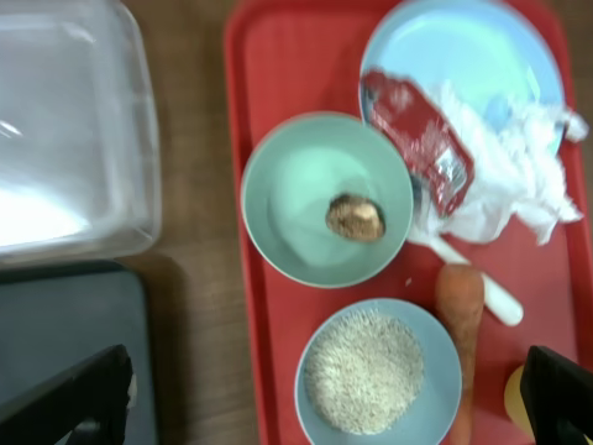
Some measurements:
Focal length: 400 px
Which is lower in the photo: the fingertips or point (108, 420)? point (108, 420)
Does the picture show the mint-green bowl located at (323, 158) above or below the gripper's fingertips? above
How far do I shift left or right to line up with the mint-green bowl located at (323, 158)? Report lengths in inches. 0.2 in left
